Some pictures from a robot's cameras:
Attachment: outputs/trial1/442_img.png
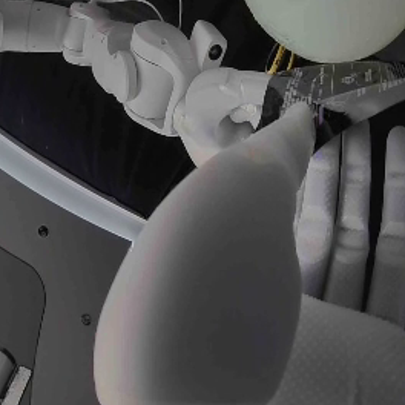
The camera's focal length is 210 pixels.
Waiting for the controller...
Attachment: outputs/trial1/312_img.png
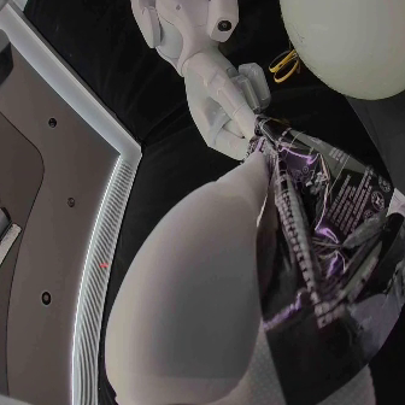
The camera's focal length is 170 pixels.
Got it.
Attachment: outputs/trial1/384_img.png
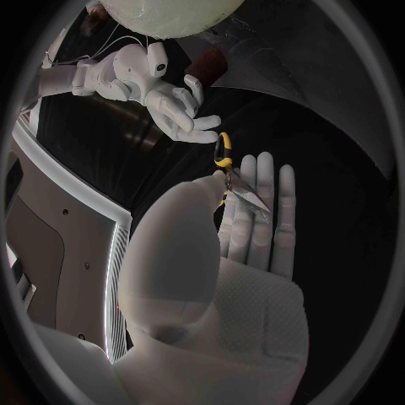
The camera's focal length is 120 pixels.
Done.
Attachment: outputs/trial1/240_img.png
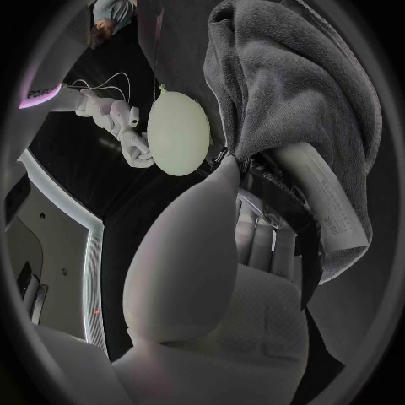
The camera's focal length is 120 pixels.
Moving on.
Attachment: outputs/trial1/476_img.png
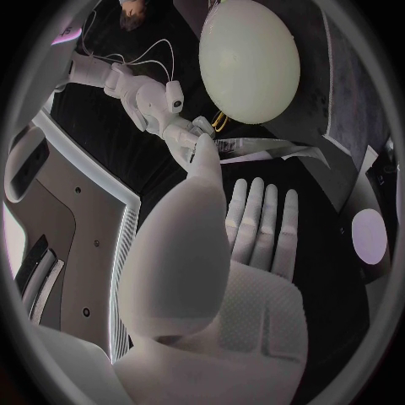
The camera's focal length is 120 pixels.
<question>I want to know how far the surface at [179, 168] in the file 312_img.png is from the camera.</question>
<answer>1.14 m</answer>
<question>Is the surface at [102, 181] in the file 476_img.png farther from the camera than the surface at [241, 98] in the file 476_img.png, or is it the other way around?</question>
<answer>the surface at [102, 181] in the file 476_img.png</answer>
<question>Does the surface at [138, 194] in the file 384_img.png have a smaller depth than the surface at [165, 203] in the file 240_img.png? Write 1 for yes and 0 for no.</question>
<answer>0</answer>
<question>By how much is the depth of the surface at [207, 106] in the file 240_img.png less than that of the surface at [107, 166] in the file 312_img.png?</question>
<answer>1.18 m</answer>
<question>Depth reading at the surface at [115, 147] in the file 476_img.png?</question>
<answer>1.09 m</answer>
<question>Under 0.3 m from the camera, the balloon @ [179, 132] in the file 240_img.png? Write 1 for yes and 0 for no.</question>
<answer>1</answer>
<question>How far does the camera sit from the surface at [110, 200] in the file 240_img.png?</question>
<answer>1.29 m</answer>
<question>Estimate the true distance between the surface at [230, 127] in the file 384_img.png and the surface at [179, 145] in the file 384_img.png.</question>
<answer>0.57 m</answer>
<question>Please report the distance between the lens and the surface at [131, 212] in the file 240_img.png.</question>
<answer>1.14 m</answer>
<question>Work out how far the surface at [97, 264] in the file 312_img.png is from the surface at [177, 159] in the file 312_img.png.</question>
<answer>0.95 m</answer>
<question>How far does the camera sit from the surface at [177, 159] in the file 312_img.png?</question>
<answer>1.19 m</answer>
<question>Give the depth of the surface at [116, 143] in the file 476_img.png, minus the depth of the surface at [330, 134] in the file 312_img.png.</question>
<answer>0.54 m</answer>
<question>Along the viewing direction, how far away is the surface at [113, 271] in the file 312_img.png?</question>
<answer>1.23 m</answer>
